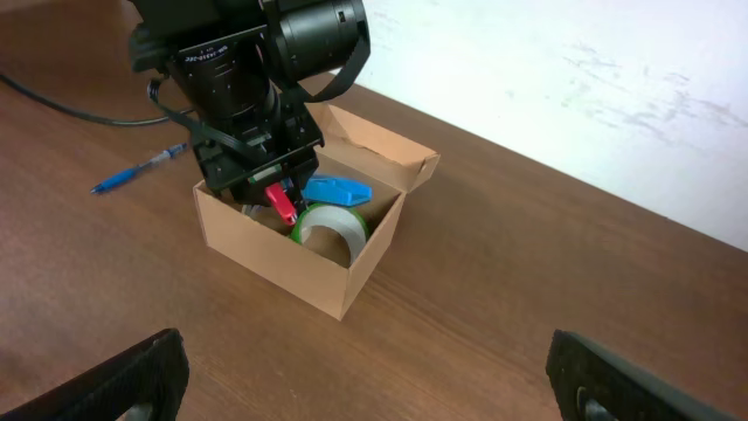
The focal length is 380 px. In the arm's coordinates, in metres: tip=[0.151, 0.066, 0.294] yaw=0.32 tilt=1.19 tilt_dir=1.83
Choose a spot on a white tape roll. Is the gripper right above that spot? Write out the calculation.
White tape roll: at (341, 220)
Where the gripper would land: below the image
Error right in the image ≈ 0.002 m
Error up in the image ≈ 0.267 m
Image right, in the arm's axes = (cos(yaw), sin(yaw)) = (cos(0.32), sin(0.32)) = (0.949, 0.315)
Image up, in the arm's axes = (-sin(yaw), cos(yaw)) = (-0.315, 0.949)
Move = error right × image right + error up × image up = 0.002 × (0.949, 0.315) + 0.267 × (-0.315, 0.949) = (-0.082, 0.254) m
Target = tip + move = (0.151, 0.066) + (-0.082, 0.254) = (0.069, 0.320) m
Length of the move = √((-0.082)² + 0.254²) = 0.267 m
Lined up (within 0.02 m)? 0.267 ≥ 0.02, so no
